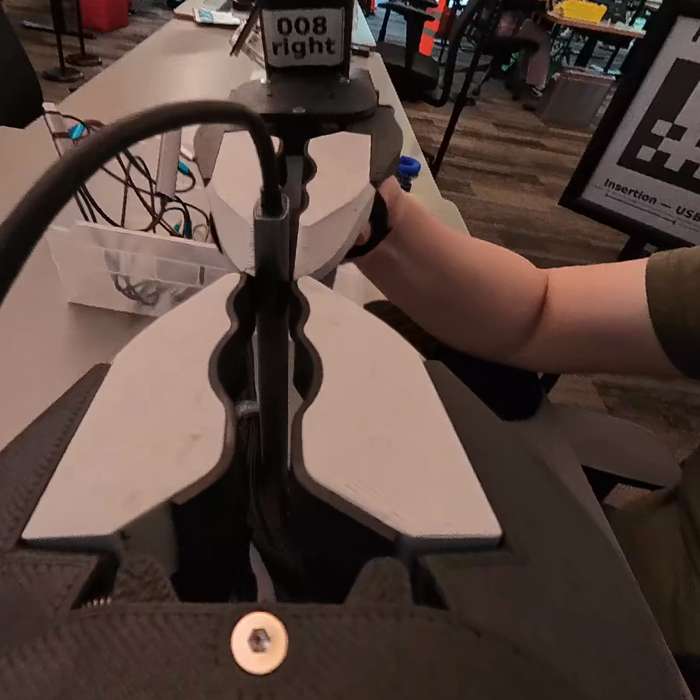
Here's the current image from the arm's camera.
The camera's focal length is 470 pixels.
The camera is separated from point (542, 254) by 2304 millimeters.
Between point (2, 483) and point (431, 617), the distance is 62 millimeters.
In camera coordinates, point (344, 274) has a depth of 553 millimeters.
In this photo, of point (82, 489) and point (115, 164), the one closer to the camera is point (82, 489).
